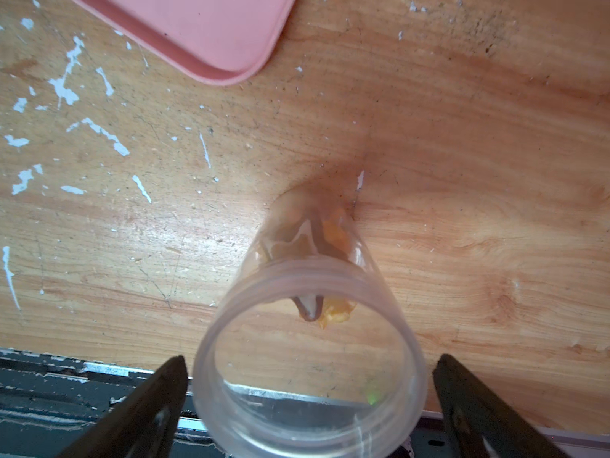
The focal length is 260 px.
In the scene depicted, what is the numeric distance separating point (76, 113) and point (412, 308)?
0.263 metres

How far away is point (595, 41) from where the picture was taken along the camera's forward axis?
14.5cm

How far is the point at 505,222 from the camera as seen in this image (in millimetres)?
179

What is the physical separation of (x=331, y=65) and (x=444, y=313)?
7.44 inches

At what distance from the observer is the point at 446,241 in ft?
0.604

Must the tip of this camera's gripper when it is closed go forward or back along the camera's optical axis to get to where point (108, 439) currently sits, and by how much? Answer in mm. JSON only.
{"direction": "back", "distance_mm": 33}

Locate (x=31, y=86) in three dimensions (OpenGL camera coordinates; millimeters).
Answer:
(-166, 81, -158)

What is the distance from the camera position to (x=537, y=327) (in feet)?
0.675

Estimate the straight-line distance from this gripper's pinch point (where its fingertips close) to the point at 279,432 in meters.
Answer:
0.027

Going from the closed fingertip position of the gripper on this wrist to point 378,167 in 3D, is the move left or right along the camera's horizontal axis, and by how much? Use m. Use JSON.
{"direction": "right", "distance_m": 0.046}

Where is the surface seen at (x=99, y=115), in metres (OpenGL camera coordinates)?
(-0.129, 0.067, -0.162)

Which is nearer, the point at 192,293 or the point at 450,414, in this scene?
the point at 450,414

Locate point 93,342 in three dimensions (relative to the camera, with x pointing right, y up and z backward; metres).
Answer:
(-0.172, -0.086, -0.216)

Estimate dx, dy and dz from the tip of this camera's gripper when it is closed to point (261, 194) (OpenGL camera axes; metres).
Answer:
(-0.033, 0.071, -0.080)

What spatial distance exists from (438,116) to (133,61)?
0.189 metres

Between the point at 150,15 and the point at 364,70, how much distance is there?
0.412 ft

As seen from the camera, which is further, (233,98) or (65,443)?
(65,443)

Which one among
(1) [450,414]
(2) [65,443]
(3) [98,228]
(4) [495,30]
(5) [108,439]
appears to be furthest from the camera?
(2) [65,443]

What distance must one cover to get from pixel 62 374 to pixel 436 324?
0.322 meters

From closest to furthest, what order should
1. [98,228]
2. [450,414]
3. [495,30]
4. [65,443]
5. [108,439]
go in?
[108,439] → [450,414] → [495,30] → [98,228] → [65,443]

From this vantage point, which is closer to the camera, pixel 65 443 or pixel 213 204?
pixel 213 204

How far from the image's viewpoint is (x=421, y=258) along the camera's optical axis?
188 millimetres

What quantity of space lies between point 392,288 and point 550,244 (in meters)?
0.119

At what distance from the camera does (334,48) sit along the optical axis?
148mm

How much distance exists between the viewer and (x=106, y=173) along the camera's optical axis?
0.568 feet

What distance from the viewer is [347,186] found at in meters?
0.173

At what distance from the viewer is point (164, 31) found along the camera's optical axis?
14.7 centimetres
